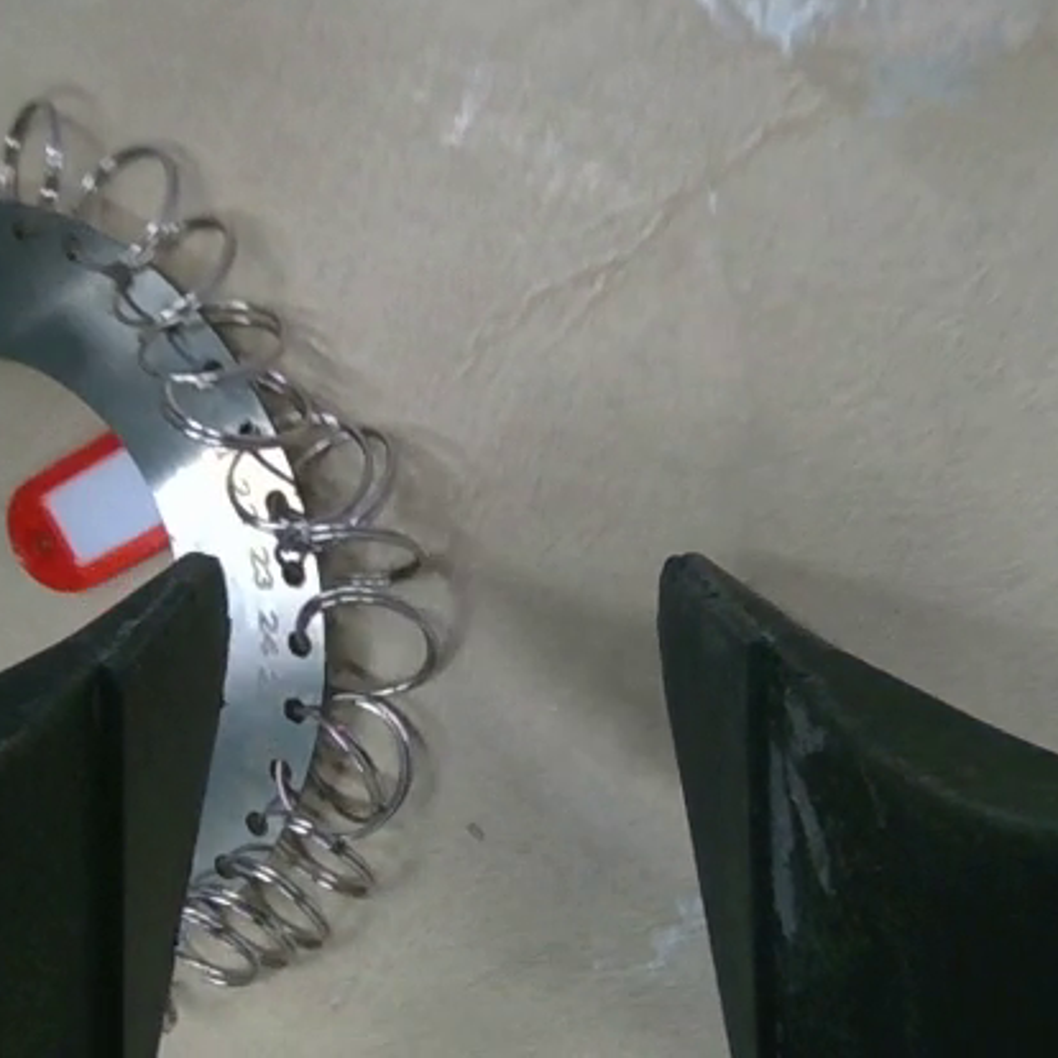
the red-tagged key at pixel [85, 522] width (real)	2.2 cm
